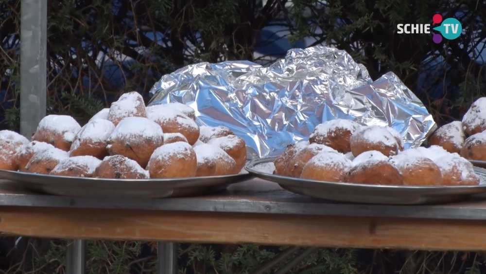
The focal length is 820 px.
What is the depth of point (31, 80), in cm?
121.6
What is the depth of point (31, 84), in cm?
121.8
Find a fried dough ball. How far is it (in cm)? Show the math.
Position in the image: (135, 139)
Endpoints: (106, 146), (163, 134)
Apparent size = √((163 - 106)² + (146 - 134)²) = 58 px
Actual size ≈ 6.8 cm
Depth = focal length · actual size / apparent size = 820 · 6.8 / 58 = 96.1 cm
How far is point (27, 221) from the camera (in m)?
0.967
